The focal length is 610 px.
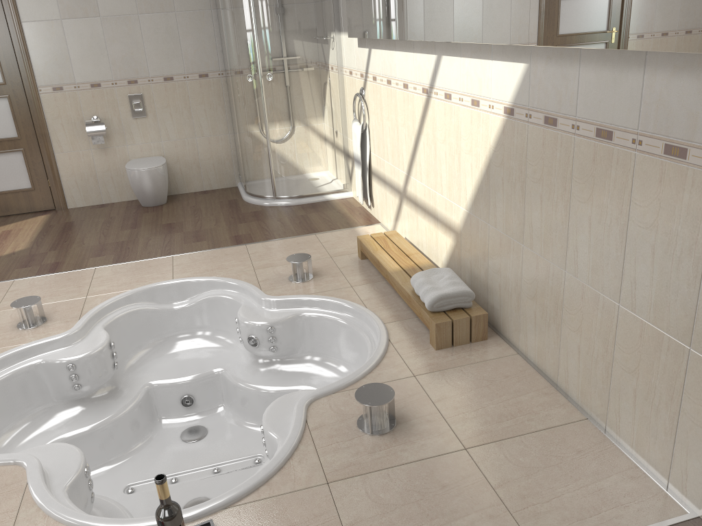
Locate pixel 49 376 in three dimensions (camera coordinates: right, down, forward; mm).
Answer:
(-1524, 573, 3068)

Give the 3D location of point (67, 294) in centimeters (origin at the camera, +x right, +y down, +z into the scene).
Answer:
(-170, 19, 366)

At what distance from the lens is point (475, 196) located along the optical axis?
2902mm

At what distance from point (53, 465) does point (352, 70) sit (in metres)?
3.40

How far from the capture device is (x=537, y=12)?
2033 mm

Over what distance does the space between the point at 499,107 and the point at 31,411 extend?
2681 mm

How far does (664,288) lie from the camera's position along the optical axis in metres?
1.78

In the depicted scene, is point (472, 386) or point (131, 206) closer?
point (472, 386)

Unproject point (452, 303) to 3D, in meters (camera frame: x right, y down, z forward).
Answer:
(0.47, 0.19, 2.80)

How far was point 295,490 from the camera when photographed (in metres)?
2.01

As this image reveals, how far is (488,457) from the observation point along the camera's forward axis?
2093 mm

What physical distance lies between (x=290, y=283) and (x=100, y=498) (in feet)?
4.94

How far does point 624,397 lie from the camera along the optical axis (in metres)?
2.04

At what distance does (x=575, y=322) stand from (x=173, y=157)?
14.1 ft

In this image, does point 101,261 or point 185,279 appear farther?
point 101,261

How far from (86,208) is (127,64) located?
132 cm

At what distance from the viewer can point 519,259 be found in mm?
2584

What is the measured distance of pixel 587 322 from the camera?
2185 millimetres

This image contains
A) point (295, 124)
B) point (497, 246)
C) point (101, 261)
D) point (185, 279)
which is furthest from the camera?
point (295, 124)

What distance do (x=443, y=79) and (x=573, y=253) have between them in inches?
50.1

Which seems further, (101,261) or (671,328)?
(101,261)

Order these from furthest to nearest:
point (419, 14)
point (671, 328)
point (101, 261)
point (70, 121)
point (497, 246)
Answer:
point (70, 121) > point (101, 261) > point (419, 14) > point (497, 246) > point (671, 328)

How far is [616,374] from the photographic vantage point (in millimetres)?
2067
